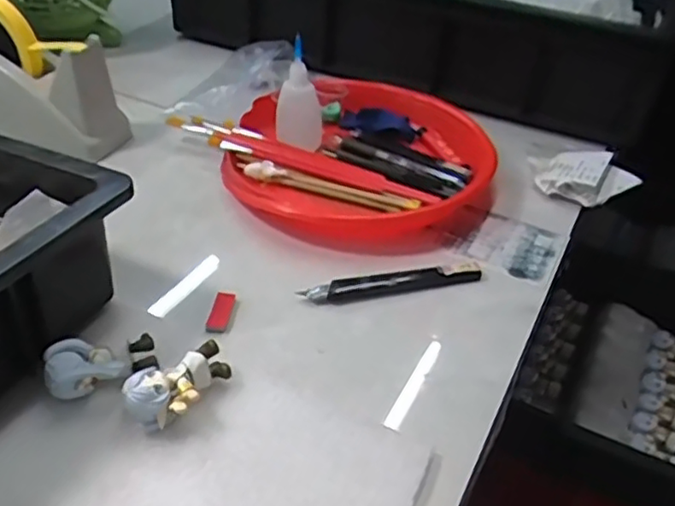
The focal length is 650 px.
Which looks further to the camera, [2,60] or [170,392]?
[2,60]

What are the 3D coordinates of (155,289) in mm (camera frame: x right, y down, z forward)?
(-130, 26, 465)

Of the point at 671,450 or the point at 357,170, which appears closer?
the point at 357,170

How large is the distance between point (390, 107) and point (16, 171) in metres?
0.366

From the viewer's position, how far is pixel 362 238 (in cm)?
51.1

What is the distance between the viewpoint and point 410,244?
20.57 inches

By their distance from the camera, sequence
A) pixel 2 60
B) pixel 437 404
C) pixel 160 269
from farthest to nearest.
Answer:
pixel 2 60, pixel 160 269, pixel 437 404

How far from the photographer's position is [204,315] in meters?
0.447

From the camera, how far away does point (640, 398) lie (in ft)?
2.429

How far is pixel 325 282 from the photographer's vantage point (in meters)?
0.481

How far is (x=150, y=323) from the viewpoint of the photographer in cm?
44.1

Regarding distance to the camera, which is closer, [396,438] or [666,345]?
[396,438]

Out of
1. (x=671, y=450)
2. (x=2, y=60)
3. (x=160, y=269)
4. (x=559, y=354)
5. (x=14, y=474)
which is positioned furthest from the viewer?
(x=559, y=354)

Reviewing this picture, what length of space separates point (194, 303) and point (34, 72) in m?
0.303

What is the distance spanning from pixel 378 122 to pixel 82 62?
0.284 metres

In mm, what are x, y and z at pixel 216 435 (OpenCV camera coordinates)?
(-69, 104, 371)

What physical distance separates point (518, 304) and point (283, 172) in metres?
0.230

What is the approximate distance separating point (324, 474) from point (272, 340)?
0.111 meters

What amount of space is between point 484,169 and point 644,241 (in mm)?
760

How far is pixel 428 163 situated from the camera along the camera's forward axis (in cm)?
60.8

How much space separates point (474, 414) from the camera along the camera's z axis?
405mm

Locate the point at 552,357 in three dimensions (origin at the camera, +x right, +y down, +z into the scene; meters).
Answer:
(0.255, 0.124, 0.780)

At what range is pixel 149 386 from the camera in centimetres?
36.0
